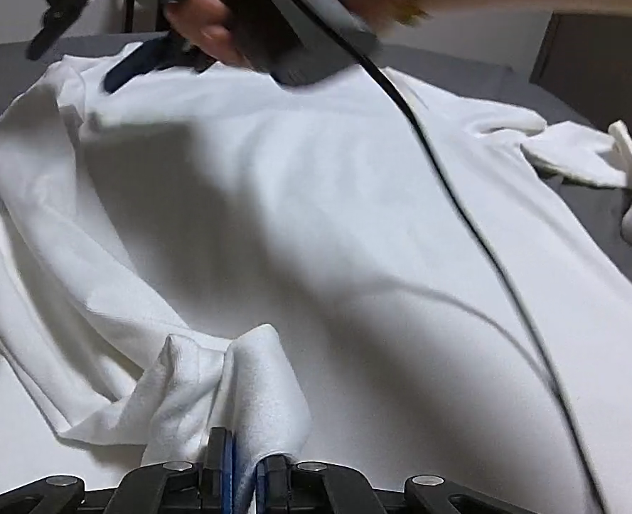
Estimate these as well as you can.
**Question:** What depth would a depth sensor at the camera report for the spot at pixel [244, 119]?
**Answer:** Close to 15.3 inches.

**Question:** please estimate depth for the spot at pixel [320, 146]
**Answer:** It's roughly 15.0 inches from the lens.

**Question:** The spot at pixel [594, 21] and the spot at pixel [248, 15]: which is further from the camera?
**Answer:** Farther: the spot at pixel [594, 21]

**Question:** Report the depth value at the spot at pixel [12, 391].
**Answer:** 6.7 inches.

**Question:** What's the as-the-crow-flies distance from the spot at pixel [244, 119] to the spot at pixel [397, 265]?
**Answer:** Somewhere around 7.0 inches.

